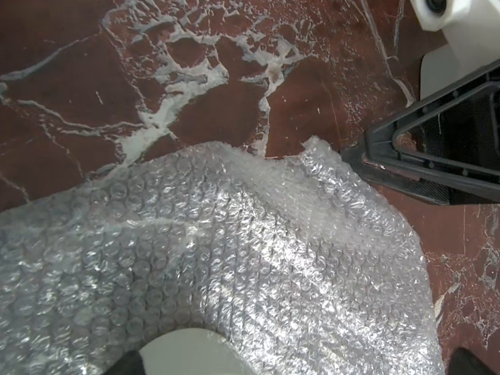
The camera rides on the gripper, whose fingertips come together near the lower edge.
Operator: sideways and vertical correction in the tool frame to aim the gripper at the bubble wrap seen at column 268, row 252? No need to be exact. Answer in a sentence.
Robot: Aligning the claw with the bubble wrap seen at column 268, row 252 in gripper coordinates takes 1 inch to the left and 2 inches down.
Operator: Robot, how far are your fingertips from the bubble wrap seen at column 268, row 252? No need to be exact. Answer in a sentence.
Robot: The gap between the jaw tips and the bubble wrap is about 5 inches.
